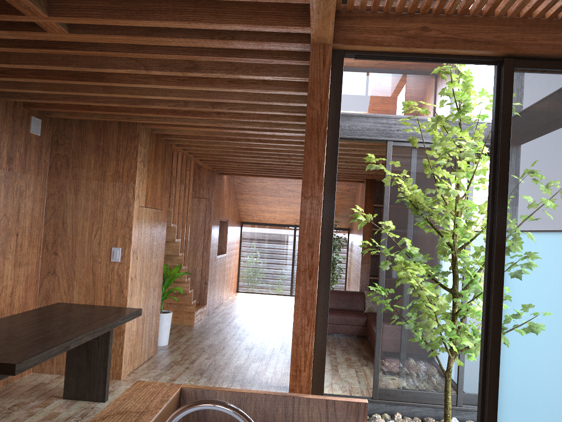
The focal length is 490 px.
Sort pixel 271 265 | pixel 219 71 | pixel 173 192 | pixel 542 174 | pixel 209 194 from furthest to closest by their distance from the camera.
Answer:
1. pixel 271 265
2. pixel 209 194
3. pixel 173 192
4. pixel 219 71
5. pixel 542 174

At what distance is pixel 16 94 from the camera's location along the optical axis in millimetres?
3734

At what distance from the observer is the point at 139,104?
3.68m

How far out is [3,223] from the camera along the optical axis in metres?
3.86

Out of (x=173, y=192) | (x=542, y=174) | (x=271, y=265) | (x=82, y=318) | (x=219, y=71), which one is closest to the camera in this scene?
(x=542, y=174)

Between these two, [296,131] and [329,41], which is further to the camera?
[296,131]

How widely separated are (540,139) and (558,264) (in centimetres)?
57

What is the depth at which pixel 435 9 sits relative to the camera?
7.20 ft

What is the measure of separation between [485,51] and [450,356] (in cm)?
195

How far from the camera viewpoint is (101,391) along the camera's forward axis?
12.4 feet

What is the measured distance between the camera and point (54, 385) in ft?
13.4

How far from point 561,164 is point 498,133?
1.03ft

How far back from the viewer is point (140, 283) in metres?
4.65

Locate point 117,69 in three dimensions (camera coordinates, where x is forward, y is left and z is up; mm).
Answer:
(2832, 997, 839)

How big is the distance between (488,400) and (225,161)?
5066 millimetres

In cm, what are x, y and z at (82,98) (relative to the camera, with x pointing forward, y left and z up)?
(371, 158, 88)

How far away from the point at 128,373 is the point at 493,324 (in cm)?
347

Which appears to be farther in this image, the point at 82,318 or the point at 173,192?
the point at 173,192

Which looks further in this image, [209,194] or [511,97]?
[209,194]

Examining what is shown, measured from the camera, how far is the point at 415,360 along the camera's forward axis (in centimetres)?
424

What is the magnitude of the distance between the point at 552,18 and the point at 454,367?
301 cm

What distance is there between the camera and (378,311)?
4258 millimetres

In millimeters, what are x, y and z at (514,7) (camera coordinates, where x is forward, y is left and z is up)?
(2155, -999, 913)
